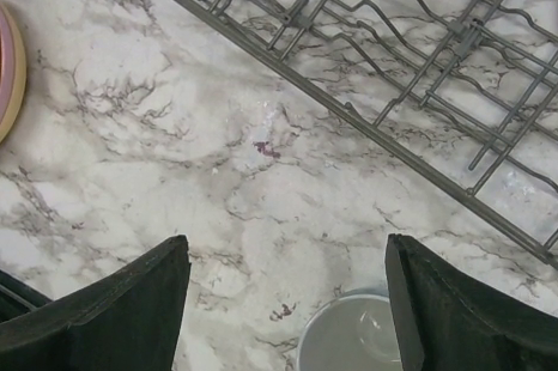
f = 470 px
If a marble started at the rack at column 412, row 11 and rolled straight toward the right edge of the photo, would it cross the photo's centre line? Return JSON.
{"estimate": "no"}

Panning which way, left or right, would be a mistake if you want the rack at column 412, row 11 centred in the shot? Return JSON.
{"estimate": "left"}

